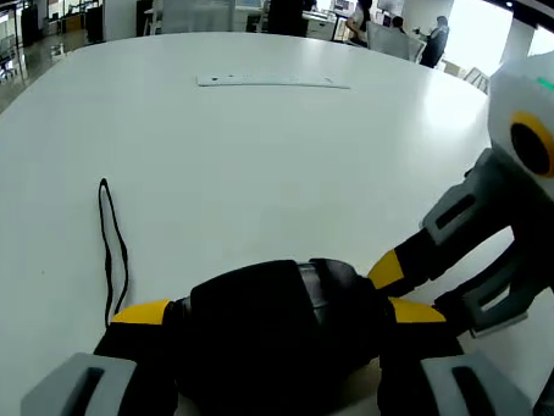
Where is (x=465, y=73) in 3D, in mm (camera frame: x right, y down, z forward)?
(3879, -2689, 3699)

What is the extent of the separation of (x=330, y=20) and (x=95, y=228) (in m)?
3.649

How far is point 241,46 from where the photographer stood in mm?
607

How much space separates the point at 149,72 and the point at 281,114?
0.299m

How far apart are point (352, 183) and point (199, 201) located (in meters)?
0.147

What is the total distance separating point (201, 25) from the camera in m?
1.194

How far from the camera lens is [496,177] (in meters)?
0.105

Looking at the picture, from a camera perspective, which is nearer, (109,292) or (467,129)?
(109,292)

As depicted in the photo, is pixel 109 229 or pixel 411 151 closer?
pixel 109 229

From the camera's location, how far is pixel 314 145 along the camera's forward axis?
28.9cm

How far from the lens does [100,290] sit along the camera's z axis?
0.137 meters

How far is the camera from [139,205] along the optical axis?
7.56 inches

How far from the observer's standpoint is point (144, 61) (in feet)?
1.514

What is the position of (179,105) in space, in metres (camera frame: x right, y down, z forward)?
(-0.136, -0.138, 0.318)

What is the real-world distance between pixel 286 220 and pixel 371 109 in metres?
0.316

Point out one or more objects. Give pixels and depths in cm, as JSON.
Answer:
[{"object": "black tape measure", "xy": [276, 340], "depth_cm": 6.6}]

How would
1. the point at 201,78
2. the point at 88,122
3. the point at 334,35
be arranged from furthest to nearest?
the point at 334,35 > the point at 201,78 > the point at 88,122

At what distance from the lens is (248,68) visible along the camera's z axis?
0.462m
